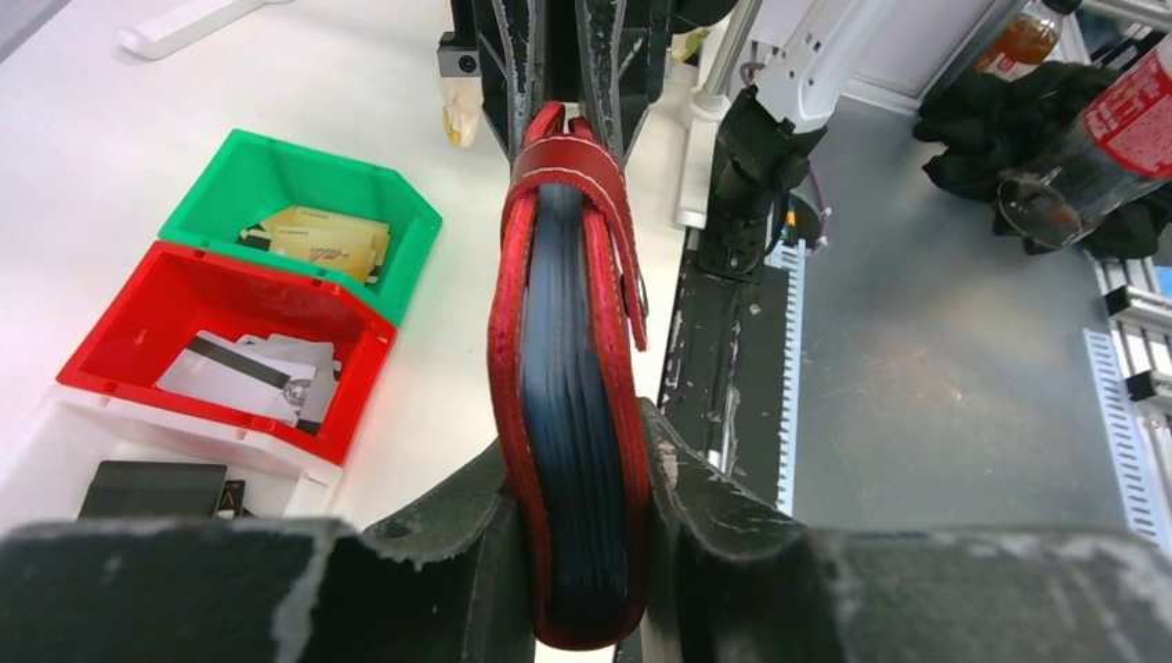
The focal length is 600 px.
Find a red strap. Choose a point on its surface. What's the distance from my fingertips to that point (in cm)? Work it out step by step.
Where the fingertips would meet: pixel (587, 408), depth ≈ 14.9 cm
Red strap: pixel (563, 158), depth ≈ 10.5 cm
Ahead = object depth − fingertip depth = 10.5 − 14.9 = -4.4 cm
Right of the fingertips ≈ -0.4 cm
Down from the fingertips ≈ -4.9 cm
Straight-line distance = √(ahead² + right² + down²) = √((-4.4)² + (-0.4)² + (-4.9)²) = 6.6 cm
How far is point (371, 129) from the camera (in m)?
0.622
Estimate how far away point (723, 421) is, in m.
0.538
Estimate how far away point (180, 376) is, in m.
0.455
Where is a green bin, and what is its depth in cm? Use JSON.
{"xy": [266, 176], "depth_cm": 52.2}
